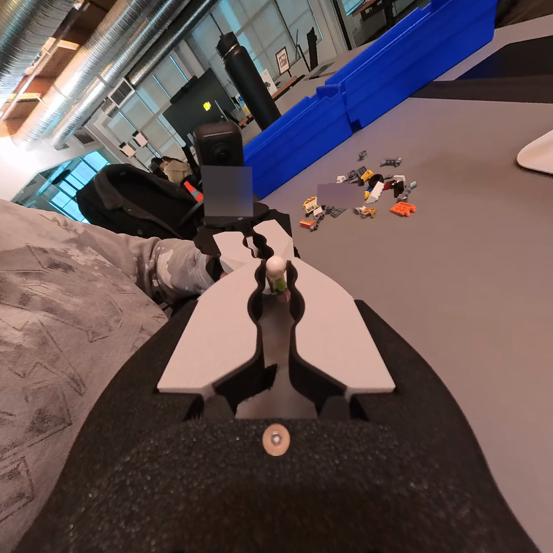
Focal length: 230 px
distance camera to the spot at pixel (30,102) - 171.0 inches
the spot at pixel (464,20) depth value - 16.6 inches
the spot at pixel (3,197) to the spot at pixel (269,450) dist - 248.9 inches
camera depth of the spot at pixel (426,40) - 17.1 inches
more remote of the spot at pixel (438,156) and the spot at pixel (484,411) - the spot at pixel (438,156)
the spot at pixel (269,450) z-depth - 2.0 inches
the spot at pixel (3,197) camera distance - 157.9 inches
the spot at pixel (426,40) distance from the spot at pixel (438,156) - 12.3 inches
